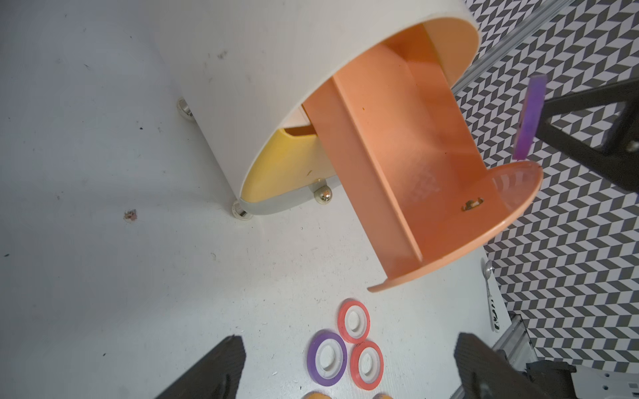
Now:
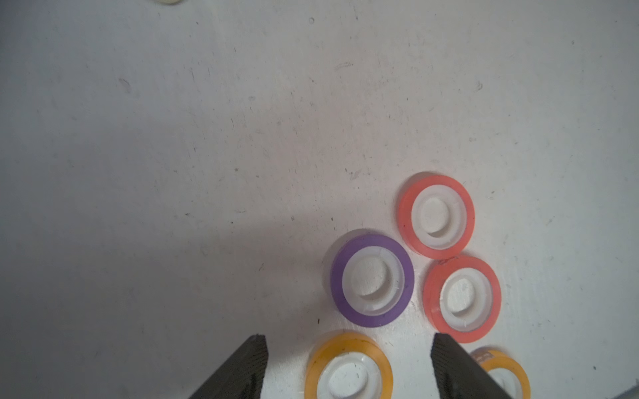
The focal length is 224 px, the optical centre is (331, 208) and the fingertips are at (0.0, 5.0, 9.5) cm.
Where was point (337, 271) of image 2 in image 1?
[312, 354]
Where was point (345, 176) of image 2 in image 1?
[314, 302]
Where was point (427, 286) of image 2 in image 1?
[352, 359]
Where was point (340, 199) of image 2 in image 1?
[312, 314]
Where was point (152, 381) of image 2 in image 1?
out of view
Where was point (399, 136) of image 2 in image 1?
[337, 281]
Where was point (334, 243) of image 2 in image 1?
[309, 339]
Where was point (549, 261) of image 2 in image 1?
[400, 341]
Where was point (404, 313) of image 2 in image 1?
[342, 376]
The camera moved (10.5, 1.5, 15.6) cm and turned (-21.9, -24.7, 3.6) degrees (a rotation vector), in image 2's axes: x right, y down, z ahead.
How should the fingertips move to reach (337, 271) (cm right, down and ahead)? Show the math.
In image 1: (312, 354)
Lens distortion: small
Corrected for the turn = (312, 354) rotated by (21.9, 24.7, -3.6) degrees = (414, 254)
Parallax in x = 414 - 337 = 77 px
Pixels from centre = 414 - 331 = 83 px
Depth = (focal length * move right - pixels from centre * move ahead) / parallax = (224 * 10.5 - 83 * 15.6) / 77 = (2352 - 1294.8) / 77 = 1057.2 / 77 = 13.7 cm
Right of the camera: about 0.3 cm
Down from the camera: about 3.6 cm
Offset = (right, down, depth) - fingertips = (0.3, 3.6, 13.7) - (0.0, 5.0, 9.5) = (0.3, -1.4, 4.2) cm
Between the fingers? no
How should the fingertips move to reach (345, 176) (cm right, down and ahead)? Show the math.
In image 1: (314, 302)
Lens distortion: small
Corrected for the turn = (314, 302) rotated by (21.9, 24.7, -3.6) degrees = (416, 211)
Parallax in x = 416 - 345 = 71 px
Pixels from centre = 416 - 331 = 85 px
Depth = (focal length * move right - pixels from centre * move ahead) / parallax = (224 * 10.5 - 85 * 15.6) / 71 = (2352 - 1326) / 71 = 1026 / 71 = 14.5 cm
Right of the camera: about 0.9 cm
Down from the camera: about -1.9 cm
Offset = (right, down, depth) - fingertips = (0.9, -1.9, 14.5) - (0.0, 5.0, 9.5) = (0.9, -6.9, 5.0) cm
Between the fingers? no
